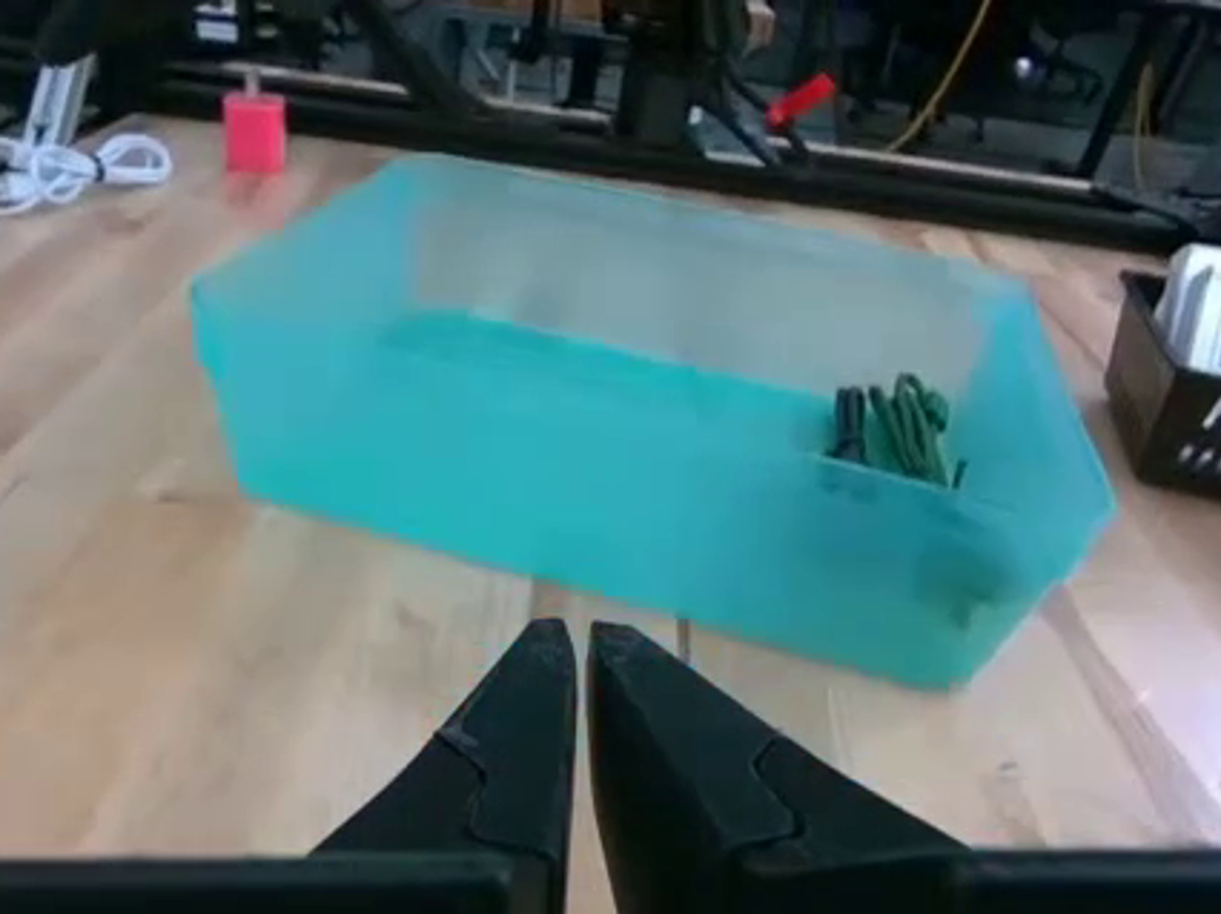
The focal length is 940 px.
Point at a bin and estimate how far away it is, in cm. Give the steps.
Location: (657, 457)
Edge pixels: (211, 268), (1108, 521)
Size in the image = sqrt((1108 - 211)^2 + (521 - 268)^2) = 932 px
Physical size ≈ 24.6 cm
Distance = focal length * physical size / size in the image = 940 * 24.6 / 932 = 24.8 cm
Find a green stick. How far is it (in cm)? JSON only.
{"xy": [901, 431], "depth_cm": 34.9}
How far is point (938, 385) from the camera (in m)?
0.374
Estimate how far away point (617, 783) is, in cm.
9.0
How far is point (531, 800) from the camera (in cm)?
6.5
